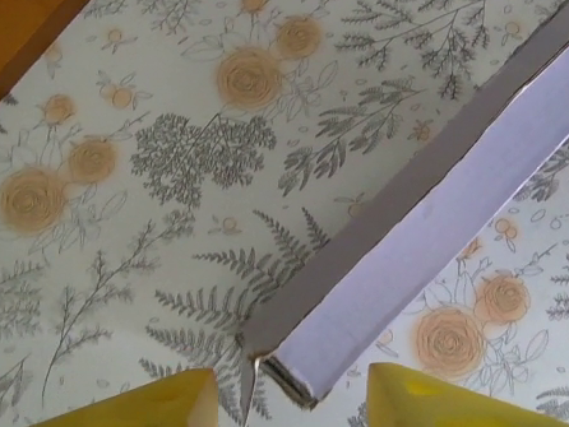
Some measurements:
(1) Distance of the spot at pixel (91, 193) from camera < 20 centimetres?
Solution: no
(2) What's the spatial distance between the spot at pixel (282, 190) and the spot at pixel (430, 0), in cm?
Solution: Best guess: 16 centimetres.
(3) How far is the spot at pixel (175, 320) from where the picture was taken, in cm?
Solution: 28 centimetres.
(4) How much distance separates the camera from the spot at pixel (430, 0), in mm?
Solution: Depth: 320 millimetres.
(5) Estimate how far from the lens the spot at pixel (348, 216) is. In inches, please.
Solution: It's about 11 inches away.
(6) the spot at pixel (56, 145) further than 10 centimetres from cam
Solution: yes
